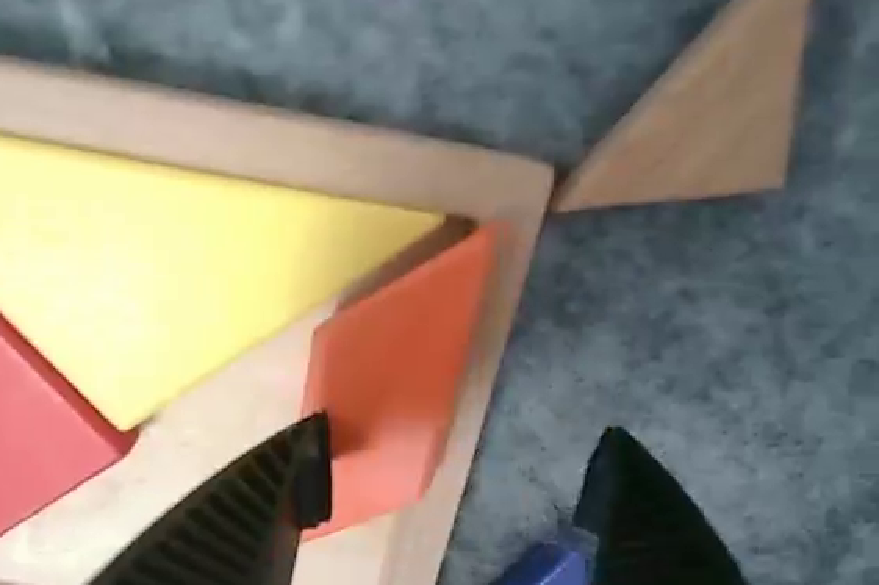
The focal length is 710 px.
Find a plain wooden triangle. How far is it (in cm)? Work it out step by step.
Pixel: (706, 105)
Opposite edges: (669, 66), (786, 173)
Apparent span = √((786 − 669)² + (173 − 66)²) = 159 px
Real span ≈ 2.3 cm
Distance from the camera = focal length × real span ÷ apparent span = 710 × 2.3 ÷ 159 = 10.3 cm
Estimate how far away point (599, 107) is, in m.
0.108
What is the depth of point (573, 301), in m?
0.122
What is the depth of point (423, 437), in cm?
11.9
